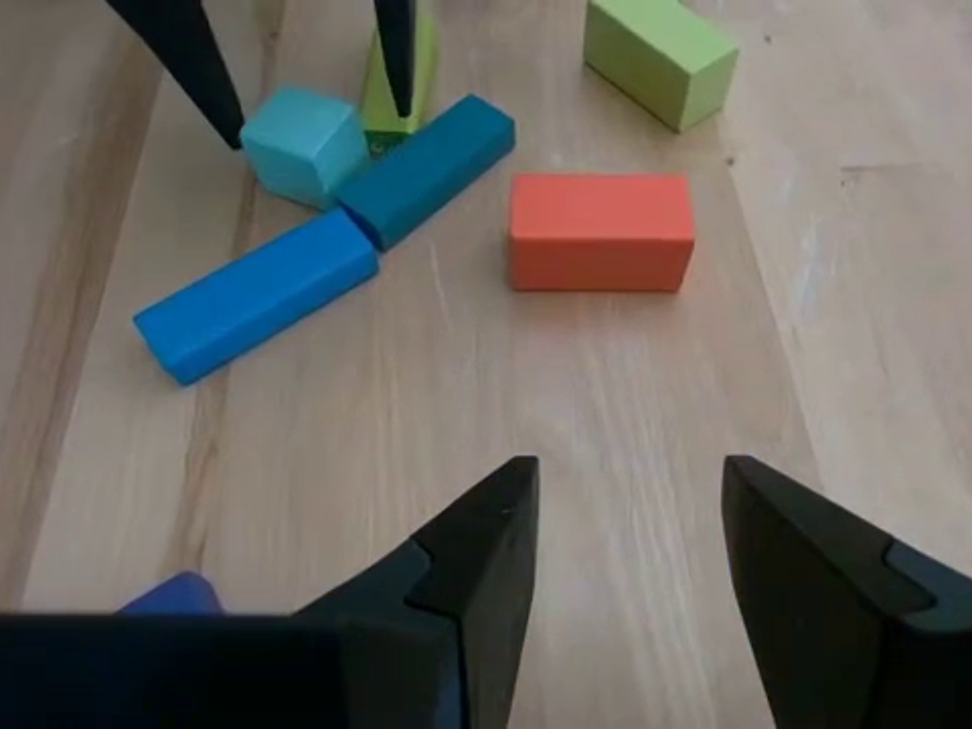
Is the light-blue cube located at <302, 134> closer to the image's right edge than to its left edge?
no
If a robot used the orange cube located at <602, 225>'s position as its estimate of where the light-blue cube located at <302, 134> is, which way would that estimate be off in the image, left or right?
right
